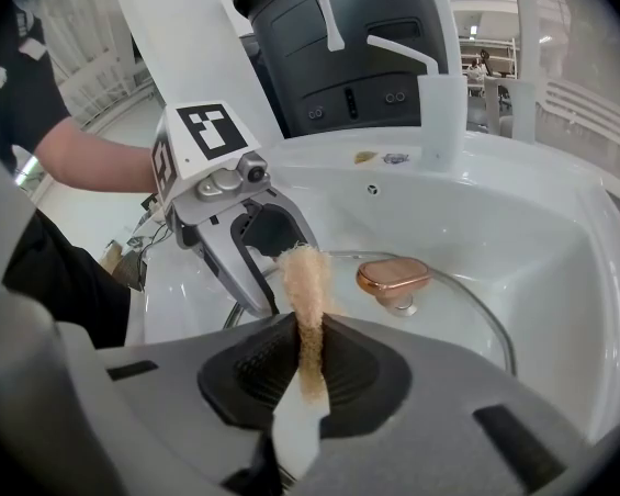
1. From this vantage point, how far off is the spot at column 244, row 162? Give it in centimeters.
Close to 12.8 cm.
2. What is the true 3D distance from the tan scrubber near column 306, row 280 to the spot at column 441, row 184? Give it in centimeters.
Looks like 20.2 cm.
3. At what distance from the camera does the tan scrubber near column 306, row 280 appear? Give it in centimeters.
It's roughly 9.7 cm from the lens.
